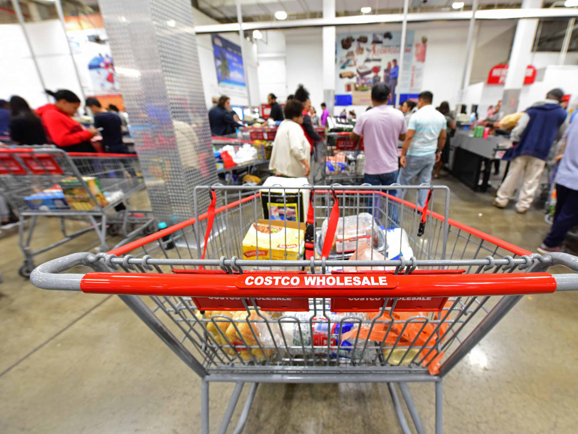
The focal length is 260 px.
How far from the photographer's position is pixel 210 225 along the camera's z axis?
108 centimetres

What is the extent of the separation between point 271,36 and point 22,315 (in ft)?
45.5

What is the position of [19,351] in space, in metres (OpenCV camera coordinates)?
(-1.92, 0.96, 1.83)

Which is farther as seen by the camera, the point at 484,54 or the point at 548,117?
the point at 484,54

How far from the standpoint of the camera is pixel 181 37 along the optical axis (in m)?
2.67

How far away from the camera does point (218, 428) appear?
51.6 inches

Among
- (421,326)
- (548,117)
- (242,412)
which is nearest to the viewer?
(421,326)

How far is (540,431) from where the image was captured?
1.27 metres

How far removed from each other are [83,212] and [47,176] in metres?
0.41

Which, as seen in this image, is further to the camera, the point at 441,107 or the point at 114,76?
the point at 114,76

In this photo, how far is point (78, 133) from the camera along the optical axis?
314 centimetres

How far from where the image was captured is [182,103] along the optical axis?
2.71 metres

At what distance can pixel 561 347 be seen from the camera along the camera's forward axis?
1.72 metres

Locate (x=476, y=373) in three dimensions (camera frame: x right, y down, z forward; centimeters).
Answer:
(114, 95, 157)

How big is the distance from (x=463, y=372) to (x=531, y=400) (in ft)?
1.03

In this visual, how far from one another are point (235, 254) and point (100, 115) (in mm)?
3371

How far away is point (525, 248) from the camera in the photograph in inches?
113

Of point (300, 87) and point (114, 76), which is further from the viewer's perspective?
point (114, 76)

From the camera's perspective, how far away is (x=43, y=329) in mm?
2010

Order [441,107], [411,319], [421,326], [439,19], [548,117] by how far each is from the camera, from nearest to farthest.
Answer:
[411,319]
[421,326]
[548,117]
[441,107]
[439,19]

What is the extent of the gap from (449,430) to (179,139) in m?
3.05

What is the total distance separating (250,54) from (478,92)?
31.7 feet

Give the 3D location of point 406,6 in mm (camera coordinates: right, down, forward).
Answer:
(3164, -5674, 6926)
